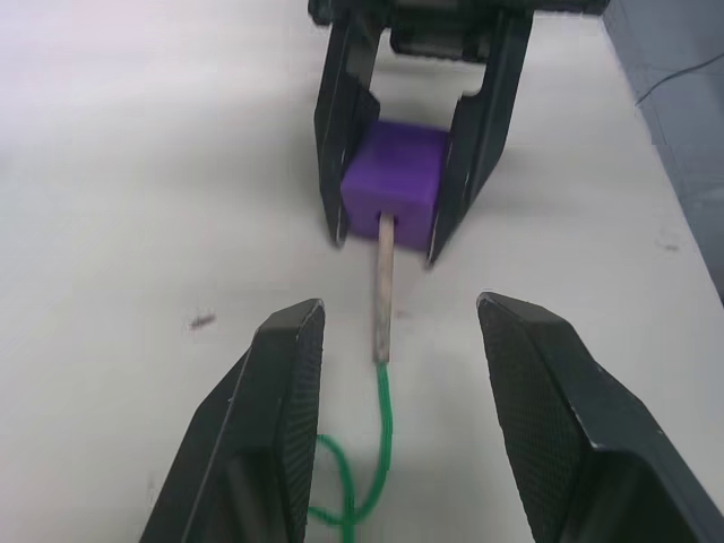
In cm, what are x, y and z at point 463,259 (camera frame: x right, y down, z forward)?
(3.4, -0.4, 15.2)

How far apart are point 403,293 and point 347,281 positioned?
1.9cm

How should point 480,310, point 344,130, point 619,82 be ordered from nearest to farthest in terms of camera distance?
1. point 480,310
2. point 344,130
3. point 619,82

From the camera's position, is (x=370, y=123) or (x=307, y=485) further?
(x=370, y=123)

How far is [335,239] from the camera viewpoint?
14.9 centimetres

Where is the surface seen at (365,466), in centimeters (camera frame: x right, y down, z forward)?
(0.1, 5.1, 11.7)

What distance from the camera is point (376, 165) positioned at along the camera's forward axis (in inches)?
5.50

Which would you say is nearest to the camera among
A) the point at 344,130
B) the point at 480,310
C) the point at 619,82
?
the point at 480,310

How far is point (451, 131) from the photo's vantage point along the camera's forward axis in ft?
0.447

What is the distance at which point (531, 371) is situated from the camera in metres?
0.071

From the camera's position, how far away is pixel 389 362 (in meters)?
0.132

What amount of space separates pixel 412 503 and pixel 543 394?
6.1cm

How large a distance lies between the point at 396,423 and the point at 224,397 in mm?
66

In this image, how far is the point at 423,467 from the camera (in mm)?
115

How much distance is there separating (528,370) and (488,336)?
25mm

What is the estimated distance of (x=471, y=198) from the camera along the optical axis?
13.0cm

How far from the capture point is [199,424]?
0.064m

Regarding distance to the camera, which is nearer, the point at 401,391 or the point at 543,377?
the point at 543,377

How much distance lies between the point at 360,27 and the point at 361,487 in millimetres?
136

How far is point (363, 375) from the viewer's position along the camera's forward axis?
130 millimetres

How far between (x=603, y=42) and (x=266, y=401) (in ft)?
0.832

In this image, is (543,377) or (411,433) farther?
(411,433)

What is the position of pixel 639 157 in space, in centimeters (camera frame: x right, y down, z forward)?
(11.4, -4.7, 18.2)
